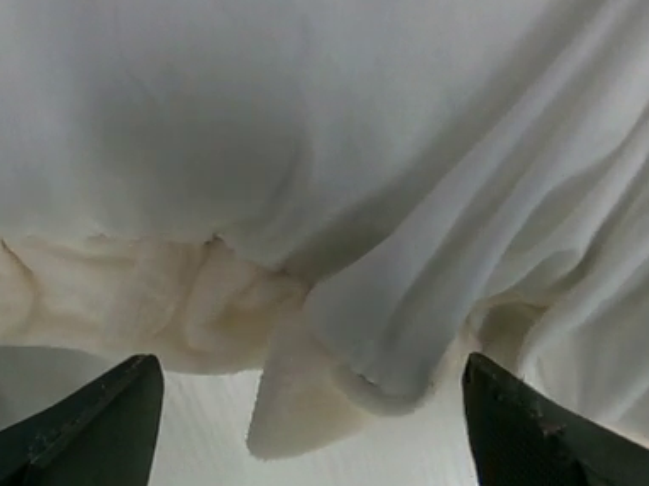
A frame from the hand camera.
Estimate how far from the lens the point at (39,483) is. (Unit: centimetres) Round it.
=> 8 centimetres
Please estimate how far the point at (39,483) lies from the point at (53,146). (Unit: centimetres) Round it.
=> 9 centimetres
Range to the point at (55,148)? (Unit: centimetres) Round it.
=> 15 centimetres
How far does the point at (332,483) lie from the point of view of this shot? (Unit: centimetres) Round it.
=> 26 centimetres
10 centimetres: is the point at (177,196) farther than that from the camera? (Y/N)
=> Y
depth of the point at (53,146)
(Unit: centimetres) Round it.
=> 15 centimetres
